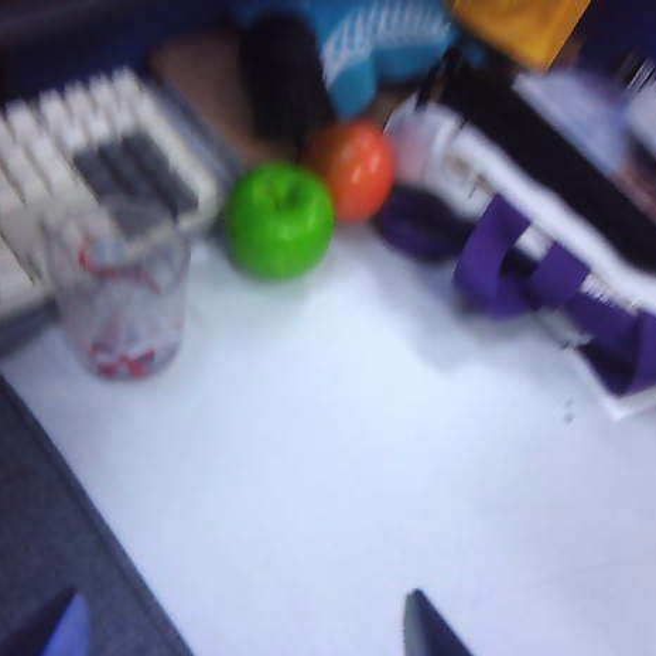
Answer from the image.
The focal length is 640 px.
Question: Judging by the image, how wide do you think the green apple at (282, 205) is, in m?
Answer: 0.075

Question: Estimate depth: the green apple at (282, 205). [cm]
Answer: 44.1

